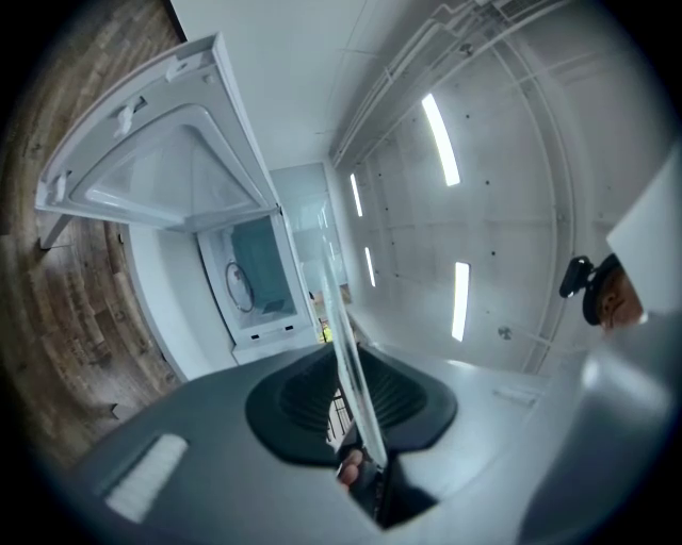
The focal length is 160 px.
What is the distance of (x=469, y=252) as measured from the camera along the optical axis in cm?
214.4

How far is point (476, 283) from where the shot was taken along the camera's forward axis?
6.808 ft

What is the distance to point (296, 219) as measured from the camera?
15.489ft

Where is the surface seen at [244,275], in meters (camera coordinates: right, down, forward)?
(-0.338, 0.036, 0.523)

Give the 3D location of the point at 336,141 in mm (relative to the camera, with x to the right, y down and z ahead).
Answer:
(-71, -3363, 3670)

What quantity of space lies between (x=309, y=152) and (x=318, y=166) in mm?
650

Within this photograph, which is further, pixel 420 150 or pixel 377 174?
pixel 377 174

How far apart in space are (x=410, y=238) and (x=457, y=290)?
2.11 meters

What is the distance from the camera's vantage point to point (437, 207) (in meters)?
2.57

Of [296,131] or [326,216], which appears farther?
[326,216]

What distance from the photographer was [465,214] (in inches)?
81.03

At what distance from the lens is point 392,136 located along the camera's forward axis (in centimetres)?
301.2

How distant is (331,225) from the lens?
4989 mm

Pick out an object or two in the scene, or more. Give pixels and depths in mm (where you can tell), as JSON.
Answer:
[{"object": "microwave", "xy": [250, 282], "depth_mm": 539}, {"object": "plate", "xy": [346, 358]}]

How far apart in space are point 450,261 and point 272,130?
4.47 meters

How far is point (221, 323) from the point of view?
0.35 metres

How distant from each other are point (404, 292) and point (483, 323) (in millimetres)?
2277

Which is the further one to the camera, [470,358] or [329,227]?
[329,227]
